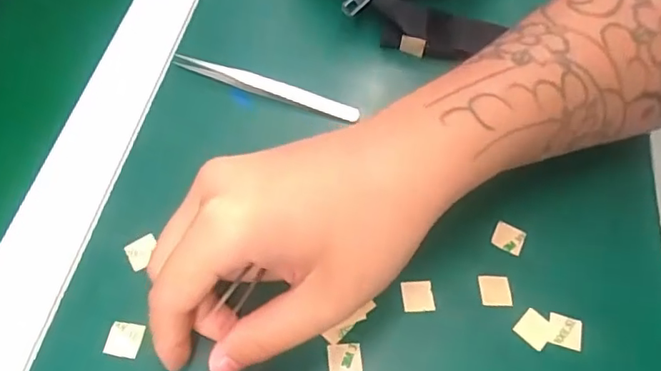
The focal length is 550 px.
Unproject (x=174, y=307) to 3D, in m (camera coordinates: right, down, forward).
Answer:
(-0.059, 0.046, 0.210)

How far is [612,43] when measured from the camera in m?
0.265

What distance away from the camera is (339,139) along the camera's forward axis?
0.788 ft

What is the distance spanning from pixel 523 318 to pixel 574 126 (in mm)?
96

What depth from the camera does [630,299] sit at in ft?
0.916

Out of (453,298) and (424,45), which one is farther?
(424,45)

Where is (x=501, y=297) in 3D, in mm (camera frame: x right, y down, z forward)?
(85, 56, 278)

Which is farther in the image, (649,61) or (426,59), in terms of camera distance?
(426,59)

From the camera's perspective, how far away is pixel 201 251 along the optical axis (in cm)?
20.1

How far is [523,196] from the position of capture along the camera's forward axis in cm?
30.6

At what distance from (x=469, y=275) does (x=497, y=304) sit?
1.9cm

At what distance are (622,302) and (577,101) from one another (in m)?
0.103

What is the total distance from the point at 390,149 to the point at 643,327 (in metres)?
0.160

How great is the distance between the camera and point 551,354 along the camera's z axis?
0.874 feet

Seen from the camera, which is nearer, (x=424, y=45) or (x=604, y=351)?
(x=604, y=351)

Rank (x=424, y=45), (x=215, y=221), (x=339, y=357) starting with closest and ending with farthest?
(x=215, y=221) < (x=339, y=357) < (x=424, y=45)

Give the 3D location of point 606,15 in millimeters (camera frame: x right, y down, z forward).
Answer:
(135, -83, 272)

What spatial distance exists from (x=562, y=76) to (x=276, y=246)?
6.15 inches

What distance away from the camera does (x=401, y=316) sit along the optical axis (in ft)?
0.891

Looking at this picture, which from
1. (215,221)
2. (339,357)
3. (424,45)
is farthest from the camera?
(424,45)

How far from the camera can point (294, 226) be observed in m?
0.200

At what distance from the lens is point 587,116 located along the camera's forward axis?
268 mm

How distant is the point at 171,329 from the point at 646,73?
250mm
